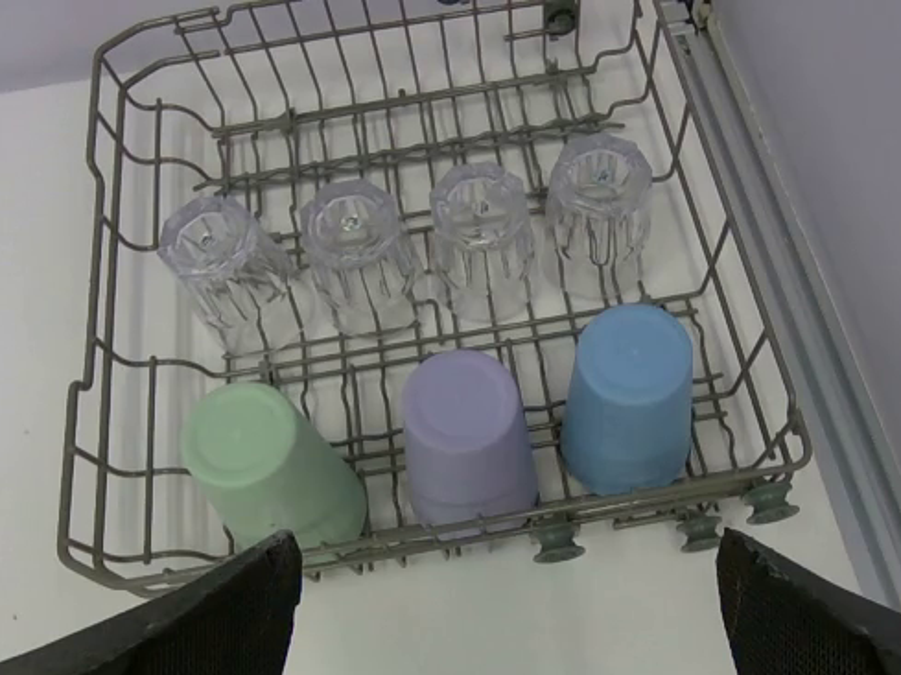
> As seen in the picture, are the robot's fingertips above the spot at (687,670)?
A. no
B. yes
B
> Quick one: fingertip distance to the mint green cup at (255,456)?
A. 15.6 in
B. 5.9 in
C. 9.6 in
C
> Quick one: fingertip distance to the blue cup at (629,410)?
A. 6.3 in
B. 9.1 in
B
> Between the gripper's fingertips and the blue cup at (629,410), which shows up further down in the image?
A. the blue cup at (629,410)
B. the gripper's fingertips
B
